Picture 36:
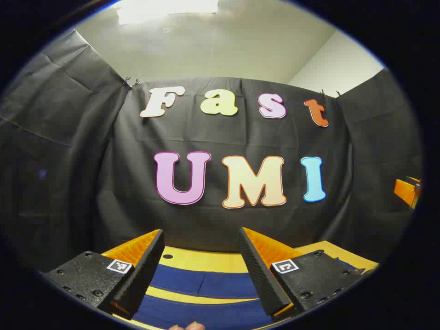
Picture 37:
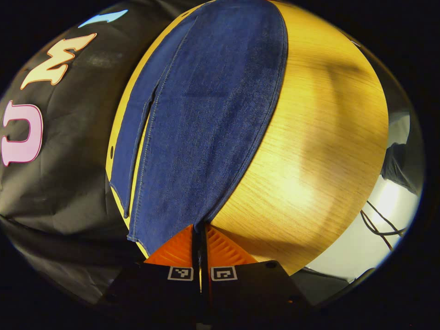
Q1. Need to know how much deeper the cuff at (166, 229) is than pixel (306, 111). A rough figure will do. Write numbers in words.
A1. Eighty-nine millimetres.

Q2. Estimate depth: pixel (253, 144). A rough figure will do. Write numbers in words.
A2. One hundred five millimetres.

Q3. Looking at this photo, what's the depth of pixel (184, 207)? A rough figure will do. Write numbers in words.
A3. One hundred forty-eight millimetres.

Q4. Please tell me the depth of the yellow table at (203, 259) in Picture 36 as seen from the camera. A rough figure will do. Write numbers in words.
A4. Five hundred fifty-one millimetres.

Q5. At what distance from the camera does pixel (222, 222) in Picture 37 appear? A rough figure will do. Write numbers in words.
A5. One hundred twenty-one millimetres.

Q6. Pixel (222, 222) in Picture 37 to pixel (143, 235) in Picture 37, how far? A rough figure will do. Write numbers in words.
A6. One hundred ninety-one millimetres.

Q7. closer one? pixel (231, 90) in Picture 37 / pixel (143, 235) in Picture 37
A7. Pixel (231, 90) in Picture 37.

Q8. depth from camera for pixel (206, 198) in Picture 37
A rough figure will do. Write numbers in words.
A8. One hundred thirty millimetres.

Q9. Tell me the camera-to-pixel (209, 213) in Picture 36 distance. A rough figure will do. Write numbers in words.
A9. Six hundred seventy-one millimetres.

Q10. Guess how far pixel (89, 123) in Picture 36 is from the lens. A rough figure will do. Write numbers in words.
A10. Five hundred ninety-two millimetres.

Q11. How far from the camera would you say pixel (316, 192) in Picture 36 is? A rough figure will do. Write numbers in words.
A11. Seven hundred thirty-nine millimetres.

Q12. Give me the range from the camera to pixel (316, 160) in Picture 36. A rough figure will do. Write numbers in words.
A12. Seven hundred fifty-eight millimetres.

